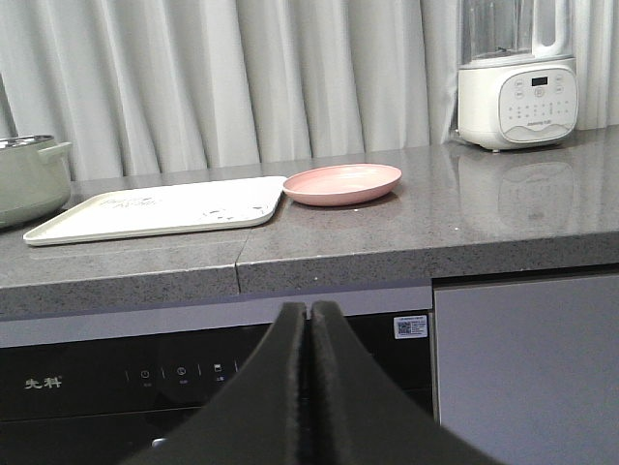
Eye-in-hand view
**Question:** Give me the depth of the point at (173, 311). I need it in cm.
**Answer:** 59.0cm.

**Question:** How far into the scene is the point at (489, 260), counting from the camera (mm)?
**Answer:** 545mm.

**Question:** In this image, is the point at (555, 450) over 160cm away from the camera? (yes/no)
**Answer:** No.

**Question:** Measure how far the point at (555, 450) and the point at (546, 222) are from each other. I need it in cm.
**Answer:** 31.2cm.

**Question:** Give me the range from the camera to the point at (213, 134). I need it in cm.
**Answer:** 117.2cm.

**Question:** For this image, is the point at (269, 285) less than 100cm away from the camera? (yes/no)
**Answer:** Yes.

